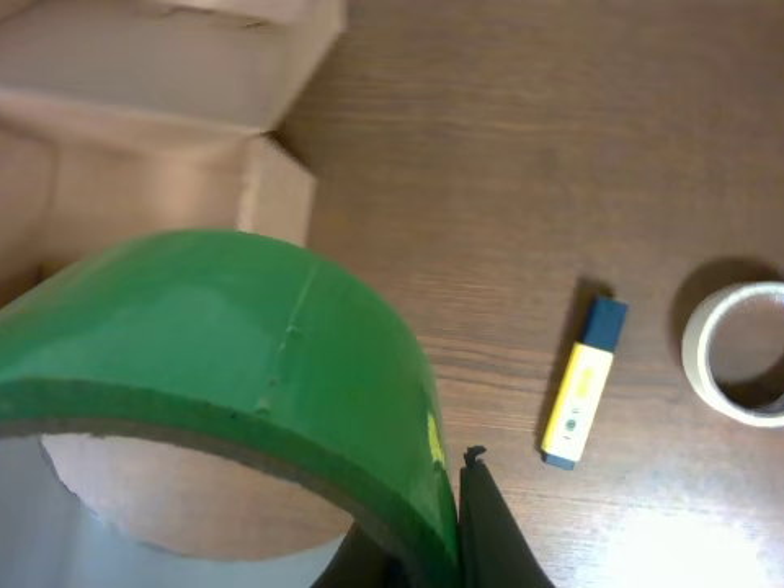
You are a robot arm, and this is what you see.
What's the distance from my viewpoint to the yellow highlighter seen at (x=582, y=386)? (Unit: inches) Looking through the camera, the yellow highlighter seen at (x=582, y=386) is about 13.6 inches away.
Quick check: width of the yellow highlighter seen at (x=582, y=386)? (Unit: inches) Edge to edge, the yellow highlighter seen at (x=582, y=386) spans 1.0 inches.
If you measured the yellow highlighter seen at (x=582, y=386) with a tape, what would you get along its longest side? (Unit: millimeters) The longest side of the yellow highlighter seen at (x=582, y=386) is approximately 114 millimeters.
